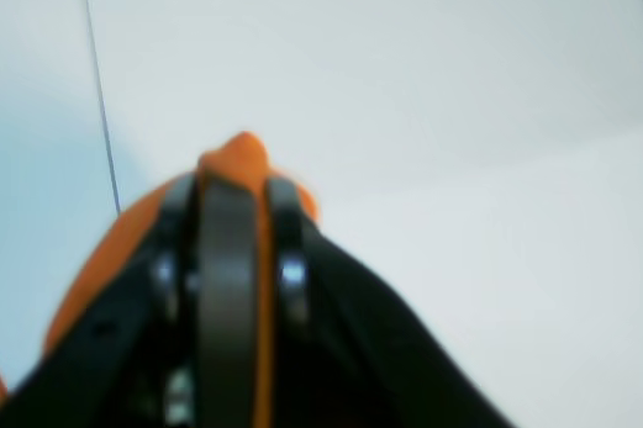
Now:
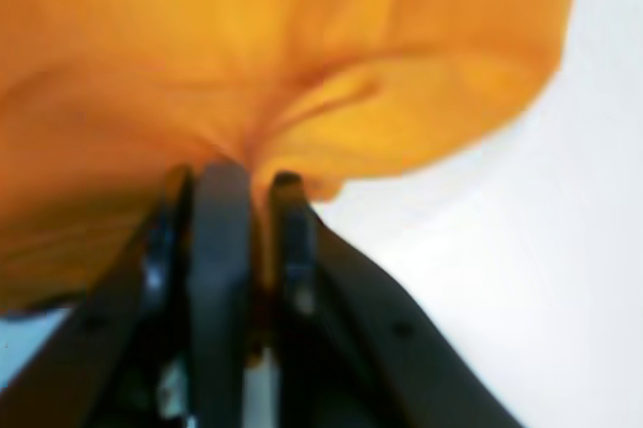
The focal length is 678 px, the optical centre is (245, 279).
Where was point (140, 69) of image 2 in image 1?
out of view
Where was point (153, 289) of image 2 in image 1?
on the gripper
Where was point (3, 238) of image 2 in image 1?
out of view
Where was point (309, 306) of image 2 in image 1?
on the gripper
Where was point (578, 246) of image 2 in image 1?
out of view
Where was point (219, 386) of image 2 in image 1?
on the gripper
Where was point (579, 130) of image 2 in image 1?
out of view
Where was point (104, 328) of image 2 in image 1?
on the gripper
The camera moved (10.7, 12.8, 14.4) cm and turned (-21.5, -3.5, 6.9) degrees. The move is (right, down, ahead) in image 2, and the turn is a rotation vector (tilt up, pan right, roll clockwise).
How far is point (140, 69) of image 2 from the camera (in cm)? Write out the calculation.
Same point in image 1: out of view, so can't triangulate
Estimated depth ≈ 13.5 cm
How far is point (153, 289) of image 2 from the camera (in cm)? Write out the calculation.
Same point in image 1: it moves with the camera, so can't triangulate
Estimated depth ≈ 9.1 cm
